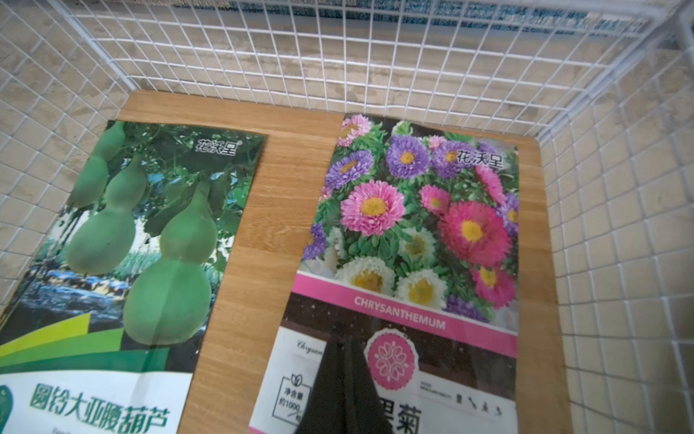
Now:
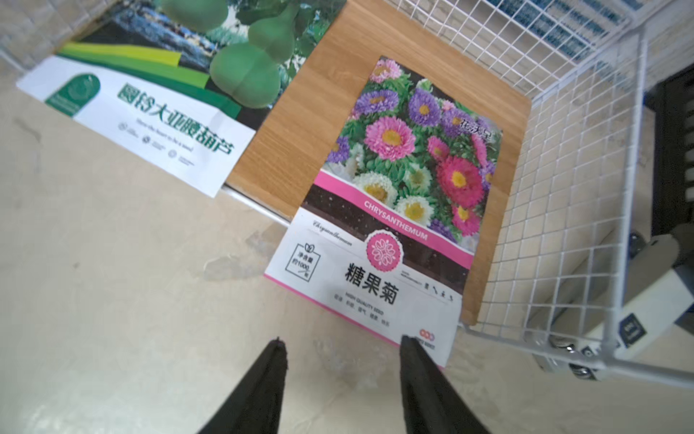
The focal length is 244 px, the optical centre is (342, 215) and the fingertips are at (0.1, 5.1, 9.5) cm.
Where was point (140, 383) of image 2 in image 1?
out of view
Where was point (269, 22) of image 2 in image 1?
[181, 218]
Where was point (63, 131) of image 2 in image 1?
out of view
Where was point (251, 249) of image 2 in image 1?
out of view
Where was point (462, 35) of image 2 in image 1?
[418, 90]
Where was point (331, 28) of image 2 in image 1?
[255, 179]
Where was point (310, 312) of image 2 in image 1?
out of view
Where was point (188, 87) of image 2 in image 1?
[102, 356]
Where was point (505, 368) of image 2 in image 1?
out of view
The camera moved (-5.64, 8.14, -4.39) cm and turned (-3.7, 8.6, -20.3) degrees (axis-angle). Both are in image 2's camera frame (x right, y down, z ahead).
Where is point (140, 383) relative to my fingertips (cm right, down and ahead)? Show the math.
Same point in image 1: out of view, so can't triangulate
Estimated depth ≈ 12.2 cm
Right of the camera ≈ -10.2 cm
Down from the camera ≈ 7.9 cm
Offset = (right, down, depth) − fingertips = (-10.2, 7.9, 12.2) − (0.1, 5.1, 9.5) = (-10.3, 2.8, 2.7) cm
Between the fingers? no
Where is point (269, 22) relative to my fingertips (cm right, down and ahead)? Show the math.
Same point in image 1: (181, 218)
Lens distortion: small
With the camera's turn undone = (181, 218) rotated by (3.7, -8.6, 20.3) degrees = (135, 131)
Parallax in x = 135 − 269 = -134 px
Pixels from centre = 135 − 342 = -207 px
Depth = (focal length × move right − pixels from centre × move ahead) / parallax = (244 × (-5.64) − (-207) × (-4.39)) / (-134) = (-1376.16 − 908.73) / (-134) = -2284.89 / (-134) = 17.1 cm
Right of the camera ≈ -5.2 cm
Down from the camera ≈ -12.6 cm
Offset = (right, down, depth) − fingertips = (-5.2, -12.6, 17.1) − (0.1, 5.1, 9.5) = (-5.3, -17.7, 7.6) cm
Between the fingers? no
